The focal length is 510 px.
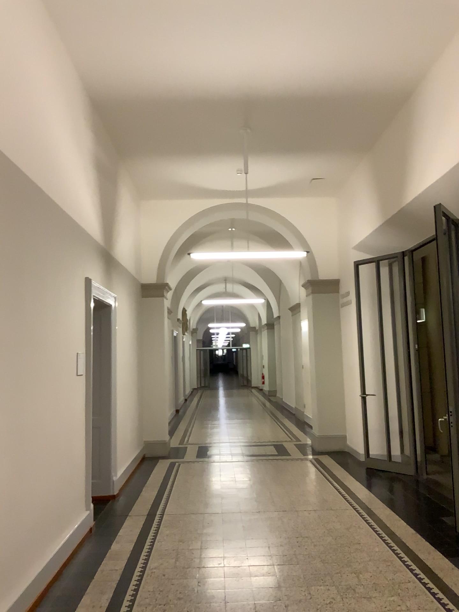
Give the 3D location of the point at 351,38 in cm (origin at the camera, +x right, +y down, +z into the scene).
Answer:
(113, -240, 466)

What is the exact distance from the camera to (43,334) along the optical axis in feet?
12.5

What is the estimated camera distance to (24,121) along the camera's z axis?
11.5 feet

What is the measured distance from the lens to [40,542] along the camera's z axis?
366 cm

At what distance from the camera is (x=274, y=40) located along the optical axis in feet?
15.5

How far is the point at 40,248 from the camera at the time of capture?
151 inches

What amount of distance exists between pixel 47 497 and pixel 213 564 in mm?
1390

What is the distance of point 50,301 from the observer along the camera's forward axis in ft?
13.2

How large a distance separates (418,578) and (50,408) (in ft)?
9.91

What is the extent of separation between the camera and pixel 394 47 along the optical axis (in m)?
4.85

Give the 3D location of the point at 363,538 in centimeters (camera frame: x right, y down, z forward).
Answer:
(119, 211, 449)

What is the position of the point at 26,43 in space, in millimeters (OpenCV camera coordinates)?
(-1449, -1838, 3645)

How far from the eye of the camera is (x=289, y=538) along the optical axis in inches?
178

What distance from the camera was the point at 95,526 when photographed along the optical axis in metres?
4.88
